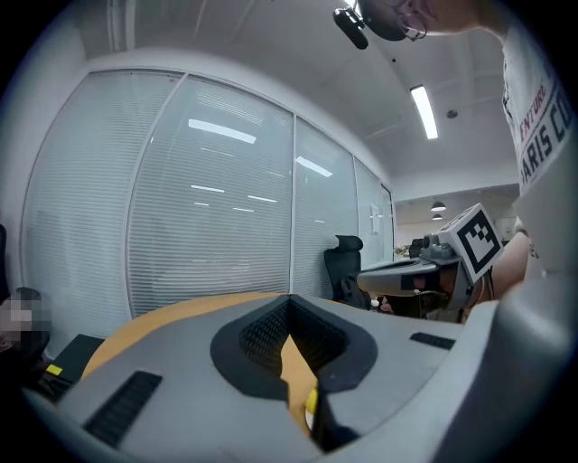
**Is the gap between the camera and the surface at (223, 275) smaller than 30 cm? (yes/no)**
No.

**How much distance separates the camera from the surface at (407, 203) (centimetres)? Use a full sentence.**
The surface at (407, 203) appears at a camera distance of 302.2 cm.

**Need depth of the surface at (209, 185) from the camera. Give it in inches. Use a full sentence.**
The depth of the surface at (209, 185) is 29.7 in.

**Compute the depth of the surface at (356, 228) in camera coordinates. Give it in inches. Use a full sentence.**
The camera is separated from the surface at (356, 228) by 66.2 in.

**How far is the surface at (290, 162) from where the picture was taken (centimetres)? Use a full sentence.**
The estimated depth of the surface at (290, 162) from the camera is 111.9 cm.

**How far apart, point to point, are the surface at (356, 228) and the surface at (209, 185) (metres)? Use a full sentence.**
The Euclidean distance from the surface at (356, 228) to the surface at (209, 185) measures 1.681 m.

